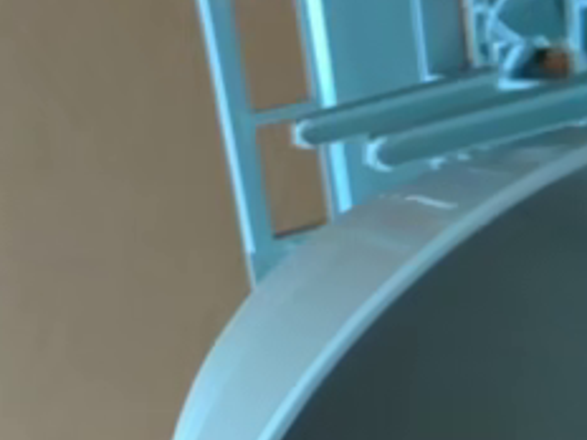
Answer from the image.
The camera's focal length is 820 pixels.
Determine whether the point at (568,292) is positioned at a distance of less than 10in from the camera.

Yes.

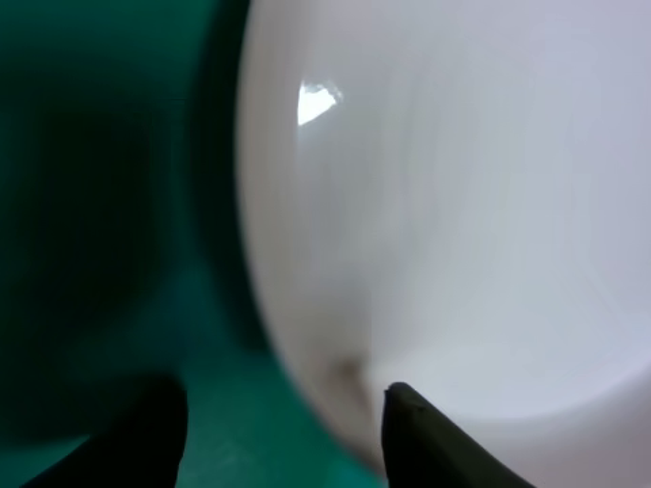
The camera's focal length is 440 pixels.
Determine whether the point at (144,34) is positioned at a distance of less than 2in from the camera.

No.

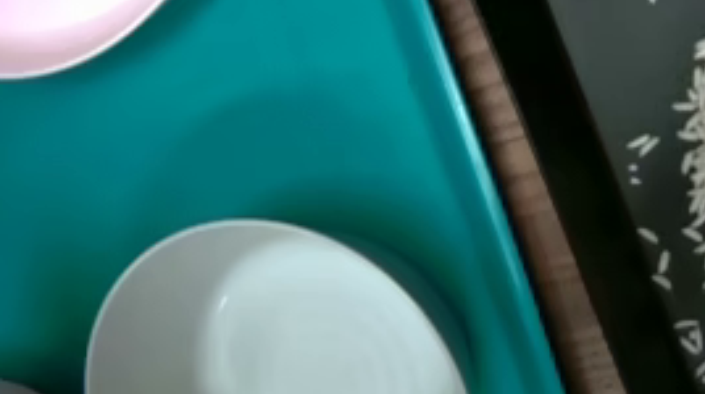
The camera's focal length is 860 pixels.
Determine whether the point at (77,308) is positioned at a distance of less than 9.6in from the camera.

No.

